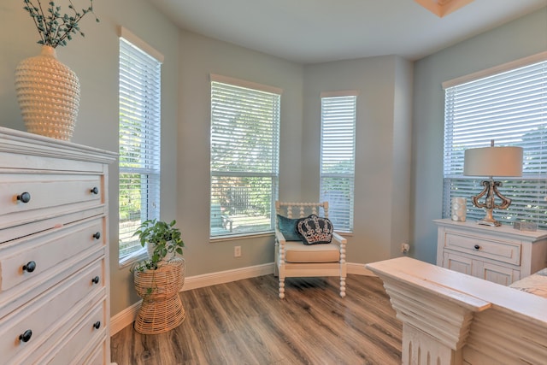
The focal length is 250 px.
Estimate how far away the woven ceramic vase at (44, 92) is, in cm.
102.1
